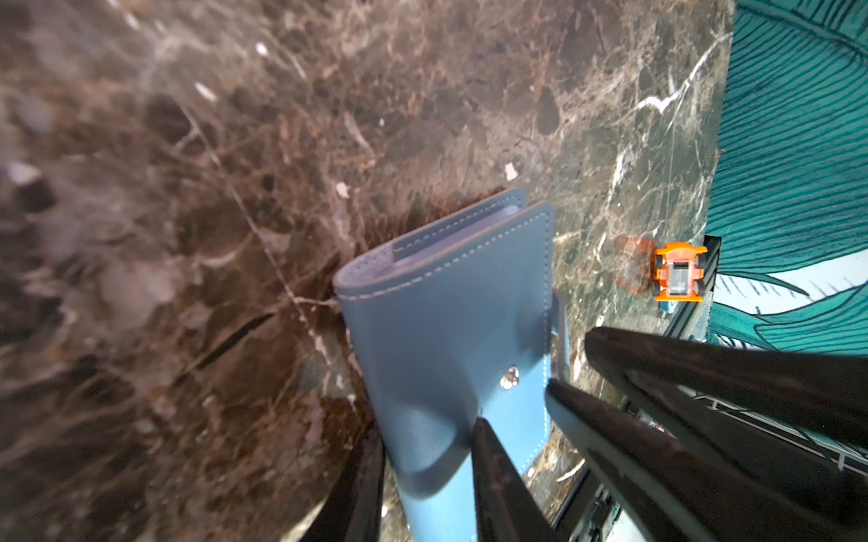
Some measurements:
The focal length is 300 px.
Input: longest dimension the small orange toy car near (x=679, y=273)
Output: ~1.7 in
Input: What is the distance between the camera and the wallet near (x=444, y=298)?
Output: ~3.0 in
